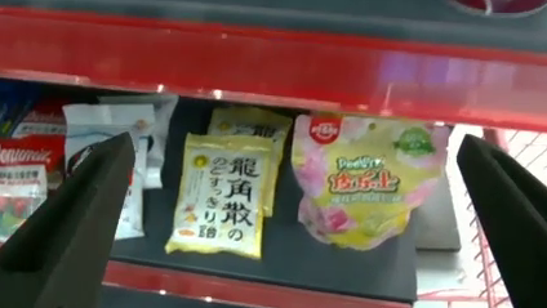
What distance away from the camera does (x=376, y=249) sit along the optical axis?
0.584m

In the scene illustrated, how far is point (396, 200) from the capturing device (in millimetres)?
504

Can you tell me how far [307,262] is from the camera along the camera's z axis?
22.53 inches

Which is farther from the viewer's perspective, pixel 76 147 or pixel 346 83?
pixel 76 147

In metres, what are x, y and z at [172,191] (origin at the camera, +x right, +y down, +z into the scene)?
(-0.153, 0.057, 0.632)

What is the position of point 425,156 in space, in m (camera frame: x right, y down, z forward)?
(0.166, 0.003, 0.472)

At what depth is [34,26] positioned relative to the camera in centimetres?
22.7

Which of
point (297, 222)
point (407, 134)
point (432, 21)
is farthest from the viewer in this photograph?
point (297, 222)

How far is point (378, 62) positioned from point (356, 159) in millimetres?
276

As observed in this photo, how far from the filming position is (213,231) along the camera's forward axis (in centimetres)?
57.6

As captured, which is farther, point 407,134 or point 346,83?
point 407,134

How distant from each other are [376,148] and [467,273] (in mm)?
750

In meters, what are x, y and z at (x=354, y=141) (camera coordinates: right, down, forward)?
(0.089, -0.014, 0.480)

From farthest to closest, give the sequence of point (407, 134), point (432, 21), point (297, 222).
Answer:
point (297, 222) > point (407, 134) > point (432, 21)

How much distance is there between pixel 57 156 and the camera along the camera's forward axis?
24.67 inches

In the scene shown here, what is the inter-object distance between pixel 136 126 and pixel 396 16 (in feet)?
1.694

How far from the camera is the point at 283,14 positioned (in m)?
0.214

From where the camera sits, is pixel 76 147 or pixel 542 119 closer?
pixel 542 119

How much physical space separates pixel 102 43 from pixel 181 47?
0.143 feet

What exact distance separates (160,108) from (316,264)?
1.152 ft

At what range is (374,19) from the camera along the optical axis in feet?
0.691

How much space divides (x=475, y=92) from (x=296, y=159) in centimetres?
28.9

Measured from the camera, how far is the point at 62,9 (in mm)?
224
